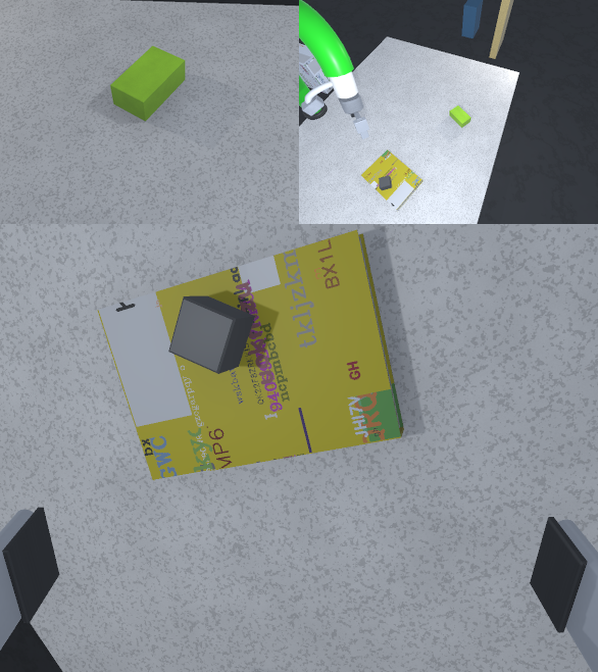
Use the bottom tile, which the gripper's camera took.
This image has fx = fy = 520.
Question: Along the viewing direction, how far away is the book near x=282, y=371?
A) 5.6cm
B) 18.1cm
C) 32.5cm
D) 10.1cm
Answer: C

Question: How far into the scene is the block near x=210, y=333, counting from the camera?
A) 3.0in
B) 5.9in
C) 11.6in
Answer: C

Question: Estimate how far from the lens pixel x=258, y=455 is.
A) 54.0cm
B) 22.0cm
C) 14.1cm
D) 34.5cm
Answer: D

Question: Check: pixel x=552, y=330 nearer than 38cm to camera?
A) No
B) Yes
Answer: B

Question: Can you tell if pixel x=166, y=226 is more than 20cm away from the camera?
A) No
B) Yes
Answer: B

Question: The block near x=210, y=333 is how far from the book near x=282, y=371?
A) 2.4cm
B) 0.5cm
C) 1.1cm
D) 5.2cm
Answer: D

